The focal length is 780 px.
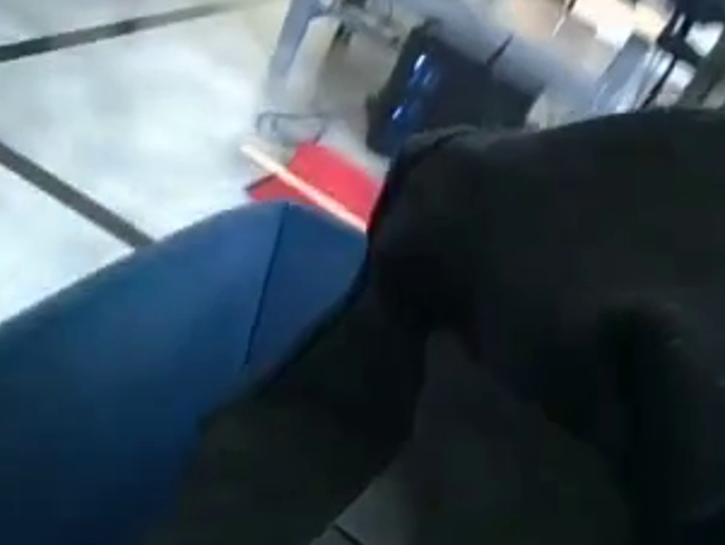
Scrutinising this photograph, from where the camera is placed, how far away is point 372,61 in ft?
11.130

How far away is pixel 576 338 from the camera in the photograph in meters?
0.078

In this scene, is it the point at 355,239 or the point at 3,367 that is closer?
the point at 3,367

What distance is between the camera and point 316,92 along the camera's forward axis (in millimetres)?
2966

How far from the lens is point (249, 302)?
260mm

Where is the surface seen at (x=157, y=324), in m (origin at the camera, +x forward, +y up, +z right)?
(0.216, -0.014, -0.054)

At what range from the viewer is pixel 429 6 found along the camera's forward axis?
265.3 cm

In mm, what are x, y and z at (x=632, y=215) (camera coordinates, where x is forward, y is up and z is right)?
(84, 6, 30)

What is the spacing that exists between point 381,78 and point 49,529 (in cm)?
320.5

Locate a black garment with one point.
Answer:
[685,314]

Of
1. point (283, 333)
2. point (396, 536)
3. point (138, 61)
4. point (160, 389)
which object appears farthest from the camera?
point (138, 61)

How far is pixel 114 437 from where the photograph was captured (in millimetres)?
218

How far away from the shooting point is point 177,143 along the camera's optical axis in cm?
235.3

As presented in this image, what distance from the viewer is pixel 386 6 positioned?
9.891ft

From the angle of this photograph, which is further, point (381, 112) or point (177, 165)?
point (381, 112)

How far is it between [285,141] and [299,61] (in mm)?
695

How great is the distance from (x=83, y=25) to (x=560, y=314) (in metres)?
2.867
